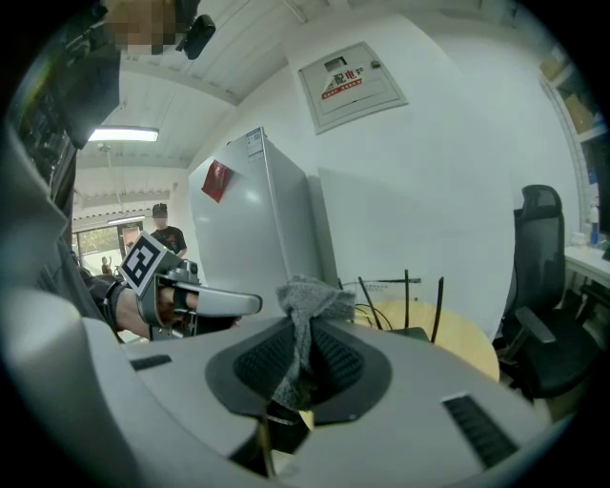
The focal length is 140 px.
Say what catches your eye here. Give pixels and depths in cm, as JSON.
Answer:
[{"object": "grey cloth", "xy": [308, 303], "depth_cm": 10.0}]

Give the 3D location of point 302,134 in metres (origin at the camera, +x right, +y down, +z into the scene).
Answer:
(-0.009, -0.805, 0.930)

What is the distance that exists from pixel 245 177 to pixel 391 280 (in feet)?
2.542

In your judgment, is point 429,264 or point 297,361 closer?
point 297,361

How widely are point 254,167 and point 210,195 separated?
0.265 metres

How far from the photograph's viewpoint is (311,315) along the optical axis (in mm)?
97

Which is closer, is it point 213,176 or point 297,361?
point 297,361

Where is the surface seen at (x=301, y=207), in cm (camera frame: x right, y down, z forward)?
(-1.2, -19.3, 77.8)

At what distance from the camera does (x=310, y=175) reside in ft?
3.141

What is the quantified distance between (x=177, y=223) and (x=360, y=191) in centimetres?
414.1

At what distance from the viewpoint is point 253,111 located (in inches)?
46.20

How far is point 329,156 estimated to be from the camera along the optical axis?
0.670m

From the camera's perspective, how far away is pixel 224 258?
23.93 inches

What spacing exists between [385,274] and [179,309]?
2.420 feet

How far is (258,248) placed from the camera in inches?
20.89

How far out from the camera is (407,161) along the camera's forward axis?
49.5 cm

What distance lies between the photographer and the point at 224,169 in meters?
0.530

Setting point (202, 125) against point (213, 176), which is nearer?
point (213, 176)
